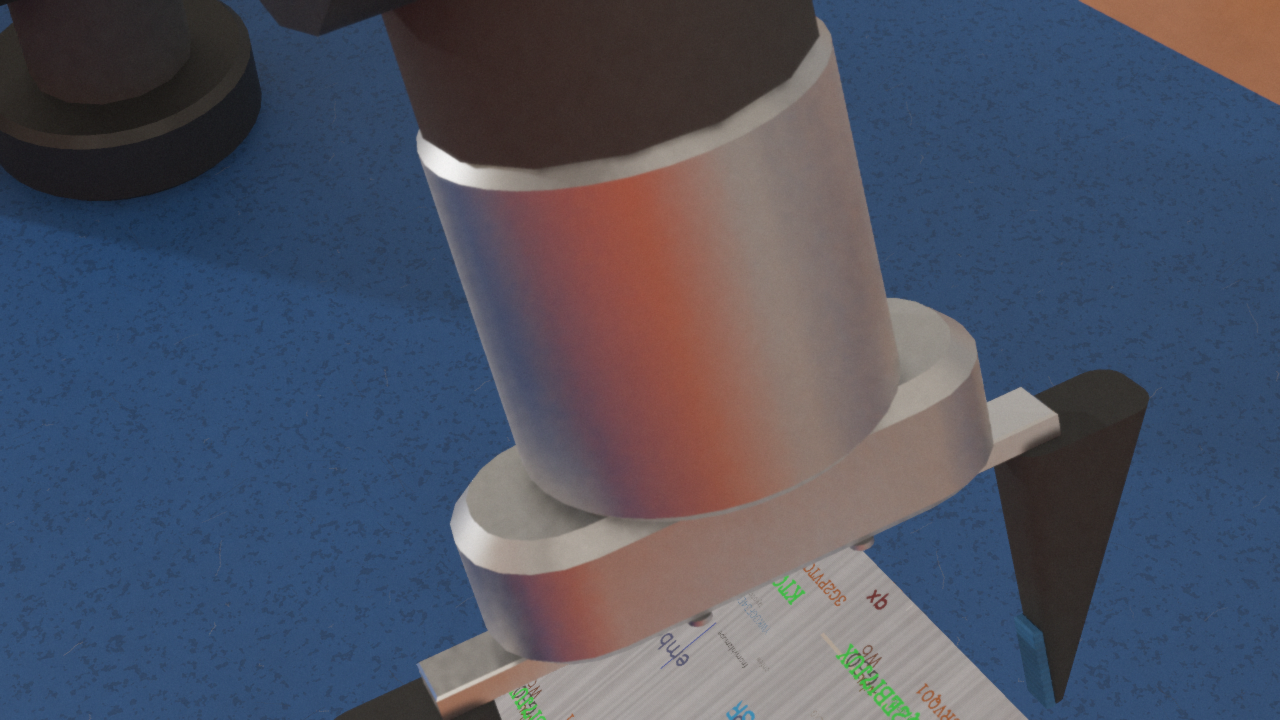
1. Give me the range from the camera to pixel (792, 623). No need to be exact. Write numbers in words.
Forty-three centimetres.
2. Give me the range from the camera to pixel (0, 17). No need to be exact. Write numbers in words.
Ninety-two centimetres.
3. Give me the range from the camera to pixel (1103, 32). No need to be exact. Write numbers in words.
Eighty-eight centimetres.
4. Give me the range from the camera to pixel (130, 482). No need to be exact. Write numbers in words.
Seventy-two centimetres.
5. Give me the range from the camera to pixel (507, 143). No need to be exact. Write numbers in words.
Thirty-one centimetres.
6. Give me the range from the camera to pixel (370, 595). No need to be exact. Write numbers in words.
Sixty-eight centimetres.
